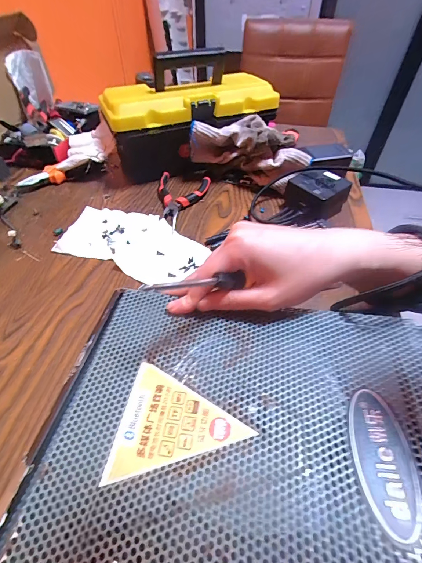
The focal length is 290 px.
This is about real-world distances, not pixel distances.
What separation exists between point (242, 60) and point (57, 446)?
142.8cm

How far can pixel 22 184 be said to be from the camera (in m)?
0.509

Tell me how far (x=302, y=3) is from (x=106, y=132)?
1.097m

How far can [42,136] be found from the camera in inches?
20.94

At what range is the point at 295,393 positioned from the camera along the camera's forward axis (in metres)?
0.182

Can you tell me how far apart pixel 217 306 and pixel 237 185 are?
14.56 inches

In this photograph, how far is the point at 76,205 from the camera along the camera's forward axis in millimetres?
485

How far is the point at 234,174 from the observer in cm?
54.2

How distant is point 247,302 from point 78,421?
13.6 centimetres

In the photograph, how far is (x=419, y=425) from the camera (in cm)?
15.9

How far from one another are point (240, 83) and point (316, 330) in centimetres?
48.5

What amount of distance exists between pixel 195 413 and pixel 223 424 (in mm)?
18

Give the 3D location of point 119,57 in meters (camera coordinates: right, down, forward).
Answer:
(-0.376, -0.915, 1.203)

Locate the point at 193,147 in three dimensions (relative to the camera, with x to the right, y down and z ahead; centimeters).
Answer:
(-3.0, -22.8, 49.9)

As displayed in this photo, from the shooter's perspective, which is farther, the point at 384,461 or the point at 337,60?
the point at 337,60

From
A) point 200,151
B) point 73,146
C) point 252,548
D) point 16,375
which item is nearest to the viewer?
point 252,548

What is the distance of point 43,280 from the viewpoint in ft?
1.258

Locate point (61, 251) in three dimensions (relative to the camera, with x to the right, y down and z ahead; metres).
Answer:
(-0.211, -0.042, 0.414)

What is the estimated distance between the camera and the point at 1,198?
45.3 centimetres

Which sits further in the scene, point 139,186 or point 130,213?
point 139,186

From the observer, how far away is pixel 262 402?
0.582 ft

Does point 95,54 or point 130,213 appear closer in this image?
point 130,213

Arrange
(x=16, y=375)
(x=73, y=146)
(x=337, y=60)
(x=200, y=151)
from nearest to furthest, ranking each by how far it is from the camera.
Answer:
(x=16, y=375) < (x=200, y=151) < (x=73, y=146) < (x=337, y=60)
